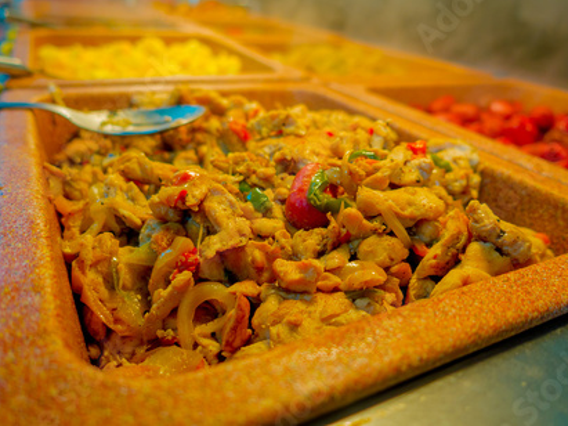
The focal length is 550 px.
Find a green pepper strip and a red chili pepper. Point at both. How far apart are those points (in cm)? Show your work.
Green pepper strip: pixel (322, 195), depth ≈ 27.6 cm
Red chili pepper: pixel (303, 204), depth ≈ 27.9 cm
Gap across the image ≈ 1.1 cm
Depth gap = 27.9 - 27.6 = 0.3 cm
Distance = sqrt(gap across the image^2 + depth gap^2) = sqrt(1.1^2 + 0.3^2) = 1.1 cm
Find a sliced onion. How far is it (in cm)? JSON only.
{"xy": [194, 304], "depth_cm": 24.7}
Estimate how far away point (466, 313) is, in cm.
20.5
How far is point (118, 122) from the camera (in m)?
0.39
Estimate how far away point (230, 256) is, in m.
0.26
